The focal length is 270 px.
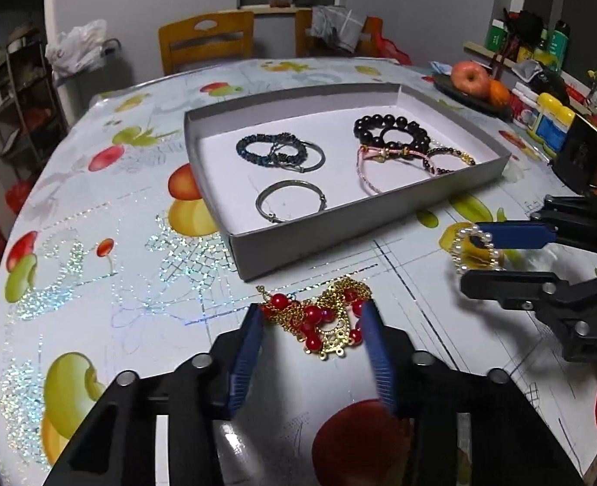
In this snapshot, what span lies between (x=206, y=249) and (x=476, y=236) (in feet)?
0.569

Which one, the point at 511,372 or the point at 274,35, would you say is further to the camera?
the point at 274,35

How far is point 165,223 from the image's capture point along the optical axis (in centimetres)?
18.0

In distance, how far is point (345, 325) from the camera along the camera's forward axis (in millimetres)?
131

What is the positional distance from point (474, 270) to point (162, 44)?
1294 mm

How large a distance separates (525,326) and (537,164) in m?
0.333

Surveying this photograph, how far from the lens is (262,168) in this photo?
0.219m

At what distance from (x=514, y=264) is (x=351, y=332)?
0.150 metres

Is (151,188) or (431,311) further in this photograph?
(151,188)

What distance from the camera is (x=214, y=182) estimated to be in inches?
8.12

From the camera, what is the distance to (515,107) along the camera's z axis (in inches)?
15.46

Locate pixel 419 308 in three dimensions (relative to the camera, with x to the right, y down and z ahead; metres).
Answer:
(0.070, 0.038, 0.141)

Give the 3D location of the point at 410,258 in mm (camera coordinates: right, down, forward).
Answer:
(73, 10, 163)

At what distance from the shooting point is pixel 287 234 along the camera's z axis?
0.441ft

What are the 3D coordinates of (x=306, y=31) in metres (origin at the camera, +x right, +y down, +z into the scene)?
(0.019, -0.943, 0.923)

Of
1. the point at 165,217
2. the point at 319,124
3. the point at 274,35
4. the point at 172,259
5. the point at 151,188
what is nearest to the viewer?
the point at 172,259

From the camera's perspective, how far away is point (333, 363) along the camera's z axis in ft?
0.398

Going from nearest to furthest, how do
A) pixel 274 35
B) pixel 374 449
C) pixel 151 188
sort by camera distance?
pixel 374 449 < pixel 151 188 < pixel 274 35

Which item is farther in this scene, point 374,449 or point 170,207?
point 170,207

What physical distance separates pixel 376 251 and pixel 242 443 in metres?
0.136

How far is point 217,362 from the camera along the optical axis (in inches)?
3.09

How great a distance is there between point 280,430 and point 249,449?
1.8 cm

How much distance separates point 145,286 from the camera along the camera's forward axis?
146 millimetres
